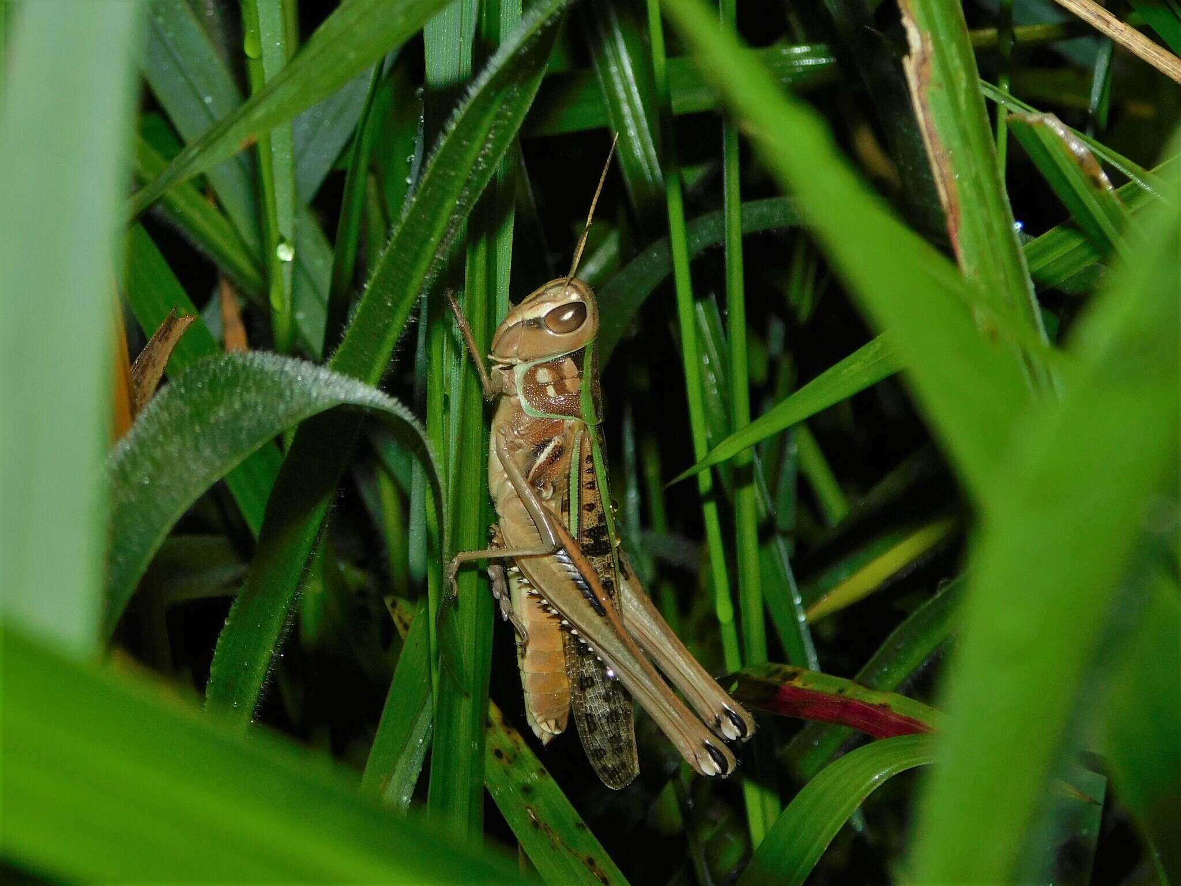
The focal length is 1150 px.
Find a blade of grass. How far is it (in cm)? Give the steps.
Position in the image: (215, 446)
Endpoints: (111, 517), (333, 372)
Apparent span = sqrt((333 - 111)^2 + (517 - 372)^2) = 265 px
Physical span: about 2.6 cm
Distance from the camera = focal length * physical span / apparent span = 1150 * 2.6 / 265 = 11.3 cm
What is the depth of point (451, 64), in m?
0.149
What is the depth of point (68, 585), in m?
0.087
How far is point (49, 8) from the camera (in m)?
0.088
